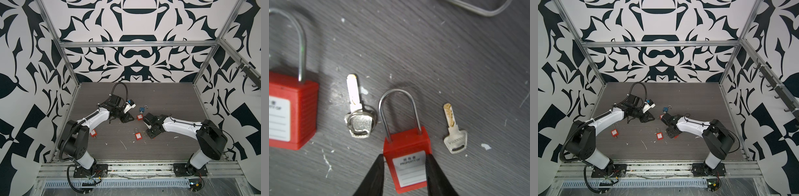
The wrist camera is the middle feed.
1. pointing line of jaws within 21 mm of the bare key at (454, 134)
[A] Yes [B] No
[B]
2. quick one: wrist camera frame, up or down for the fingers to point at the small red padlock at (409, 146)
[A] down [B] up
[B]
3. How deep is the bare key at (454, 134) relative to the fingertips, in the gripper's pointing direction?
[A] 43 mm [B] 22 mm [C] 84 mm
[B]
